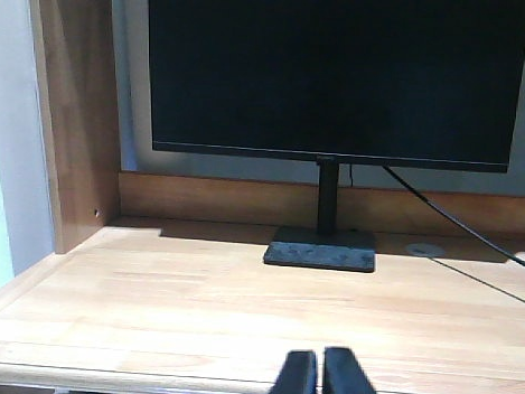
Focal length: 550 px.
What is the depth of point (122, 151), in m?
1.019
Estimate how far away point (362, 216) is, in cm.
101.9
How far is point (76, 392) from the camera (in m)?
0.594
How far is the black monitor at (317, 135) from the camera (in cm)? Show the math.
Actual size ≈ 55.7 cm
Opposite edges: (152, 135), (512, 135)
Size in the image = 512 - 152 = 360 px
Distance = focal length · actual size / size in the image = 550 · 55.7 / 360 = 85.1 cm
